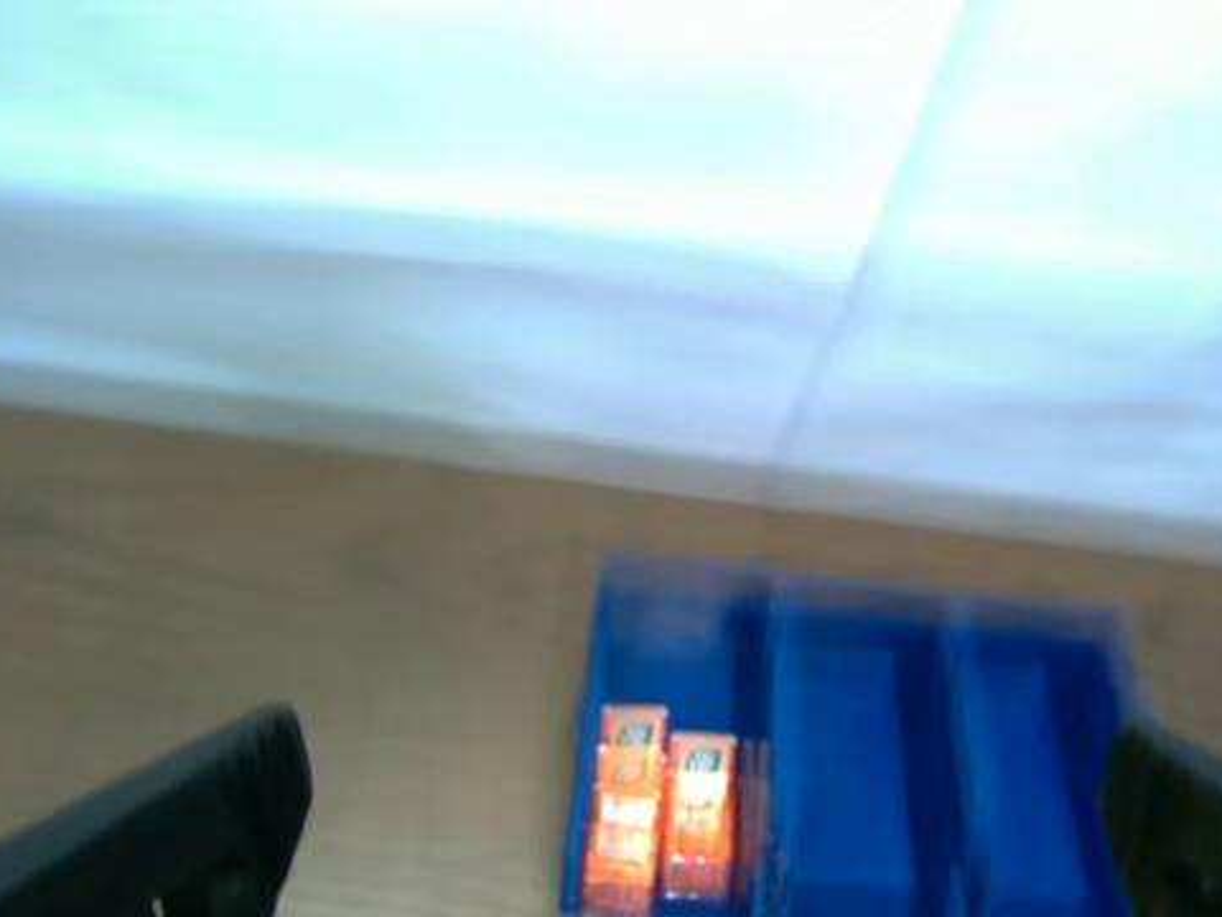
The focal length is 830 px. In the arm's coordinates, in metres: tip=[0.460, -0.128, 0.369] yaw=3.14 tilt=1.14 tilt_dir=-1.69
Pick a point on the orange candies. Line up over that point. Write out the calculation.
Orange candies: at (698, 818)
Where the gripper would land: below the picture
Offset right in the picture ≈ 0.074 m
Offset up in the picture ≈ 0.083 m
Picture right, in the arm's axes = (cos(yaw), sin(yaw)) = (cos(3.14), sin(3.14)) = (-1.000, 0.002)
Picture up, in the arm's axes = (-sin(yaw), cos(yaw)) = (-0.002, -1.000)
Move = offset right × picture right + offset up × picture up = 0.074 × (-1.000, 0.002) + 0.083 × (-0.002, -1.000) = (-0.074, -0.083) m
New position = tip + move = (0.460, -0.128) + (-0.074, -0.083) = (0.386, -0.211) m
Length of the move = √((-0.074)² + (-0.083)²) = 0.111 m
Lined up before moving (within 0.02 m)? 0.111 ≥ 0.02, so no
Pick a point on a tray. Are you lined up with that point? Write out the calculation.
Tray: at (770, 742)
Where the gripper would land: below the picture
Offset right in the picture ≈ 0.094 m
Offset up in the picture ≈ 0.106 m
Picture right, in the arm's axes = (cos(yaw), sin(yaw)) = (cos(3.14), sin(3.14)) = (-1.000, 0.002)
Picture up, in the arm's axes = (-sin(yaw), cos(yaw)) = (-0.002, -1.000)
Move = offset right × picture right + offset up × picture up = 0.094 × (-1.000, 0.002) + 0.106 × (-0.002, -1.000) = (-0.094, -0.106) m
New position = tip + move = (0.460, -0.128) + (-0.094, -0.106) = (0.366, -0.234) m
Length of the move = √((-0.094)² + (-0.106)²) = 0.142 m
Lined up (within 0.02 m)? 0.142 ≥ 0.02, so no
